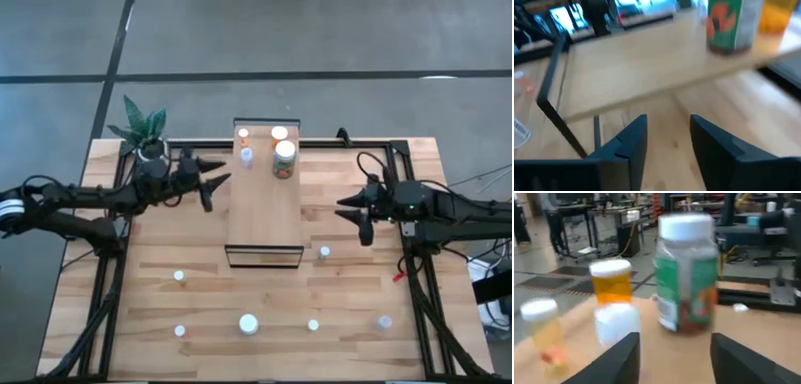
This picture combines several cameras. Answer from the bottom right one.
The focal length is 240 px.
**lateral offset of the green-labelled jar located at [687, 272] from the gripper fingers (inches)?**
Right 0.8 inches

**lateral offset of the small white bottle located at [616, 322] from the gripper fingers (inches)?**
Left 1.4 inches

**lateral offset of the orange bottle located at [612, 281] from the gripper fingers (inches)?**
Left 2.2 inches

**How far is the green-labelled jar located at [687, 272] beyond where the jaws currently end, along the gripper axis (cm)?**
12.2 centimetres

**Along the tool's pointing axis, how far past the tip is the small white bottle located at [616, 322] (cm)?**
5.6 centimetres

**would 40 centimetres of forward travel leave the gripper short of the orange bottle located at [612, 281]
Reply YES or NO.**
NO

